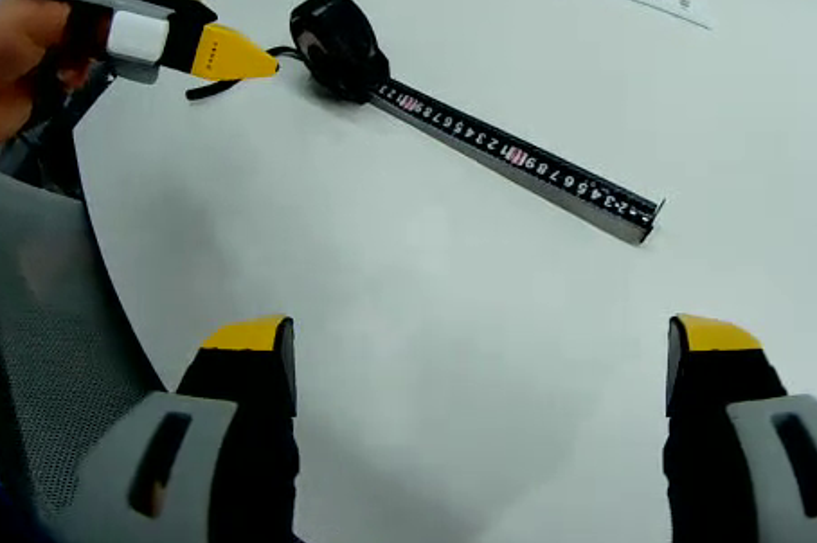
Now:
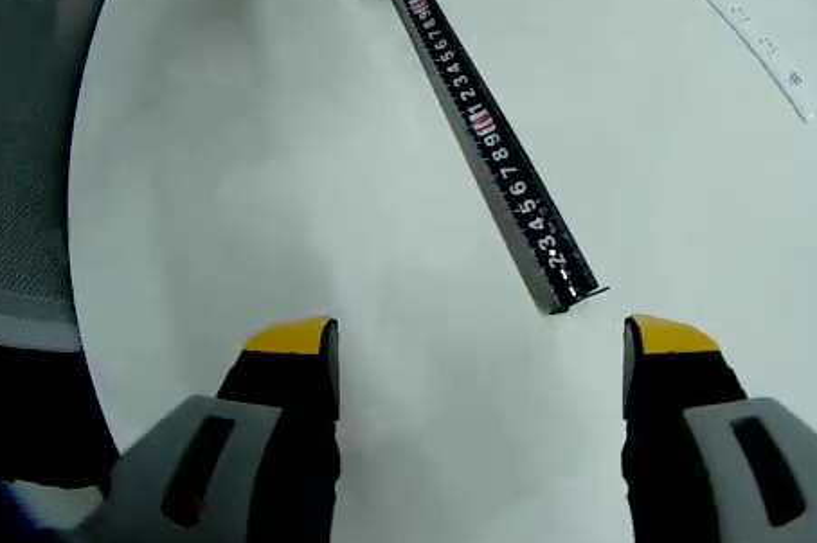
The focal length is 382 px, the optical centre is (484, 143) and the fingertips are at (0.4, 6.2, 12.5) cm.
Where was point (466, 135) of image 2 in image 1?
[511, 170]
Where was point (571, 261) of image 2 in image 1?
[631, 202]
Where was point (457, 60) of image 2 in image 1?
[468, 125]
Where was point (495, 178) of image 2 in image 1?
[551, 184]
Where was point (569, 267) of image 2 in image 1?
[632, 205]
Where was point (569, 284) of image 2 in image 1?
[640, 215]
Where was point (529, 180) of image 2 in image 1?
[573, 172]
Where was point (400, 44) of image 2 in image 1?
[415, 138]
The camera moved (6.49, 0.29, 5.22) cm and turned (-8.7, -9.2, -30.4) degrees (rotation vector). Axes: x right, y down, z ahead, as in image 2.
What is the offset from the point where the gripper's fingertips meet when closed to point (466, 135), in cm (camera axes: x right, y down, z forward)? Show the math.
Same point in image 1: (511, 170)
Lens distortion: small
With the camera's turn undone = (511, 170) rotated by (8.7, 9.2, 30.4) degrees = (568, 141)
Shift in x = 568 - 466 = 102 px
Pixels from centre = 568 - 484 = 84 px
Depth = (focal length * move right - pixels from centre * move ahead) / shift = (382 * 6.49 - 84 * 5.22) / 102 = (2479.18 - 438.48) / 102 = 2040.7 / 102 = 20.0 cm
Right of the camera = (x - centre x) * depth / focal length = (466 - 484) * 20.0 / 382 = -0.9 cm
Down from the camera = (y - centre y) * depth / focal length = (135 - 143) * 20.0 / 382 = -0.4 cm
Offset = (right, down, depth) - fingertips = (-0.9, -0.4, 20.0) - (0.4, 6.2, 12.5) = (-1.3, -6.6, 7.5) cm
Between the fingers? no
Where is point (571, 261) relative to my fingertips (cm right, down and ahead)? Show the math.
Same point in image 1: (631, 202)
Lens distortion: small
With the camera's turn undone = (631, 202) rotated by (8.7, 9.2, 30.4) degrees = (660, 233)
Shift in x = 660 - 571 = 89 px
Pixels from centre = 660 - 484 = 176 px
Depth = (focal length * move right - pixels from centre * move ahead) / shift = (382 * 6.49 - 176 * 5.22) / 89 = (2479.18 - 918.72) / 89 = 1560.46 / 89 = 17.5 cm
Right of the camera ~ 4.2 cm
Down from the camera ~ 5.7 cm
Offset = (right, down, depth) - fingertips = (4.2, 5.7, 17.5) - (0.4, 6.2, 12.5) = (3.8, -0.5, 5.0) cm
Between the fingers? no
